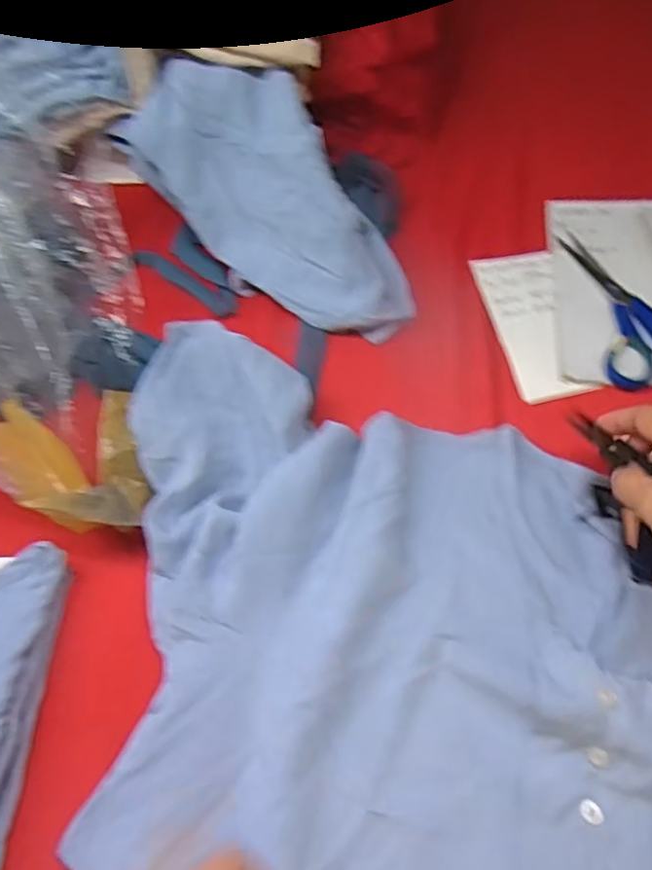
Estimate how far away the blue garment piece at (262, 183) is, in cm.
55.7
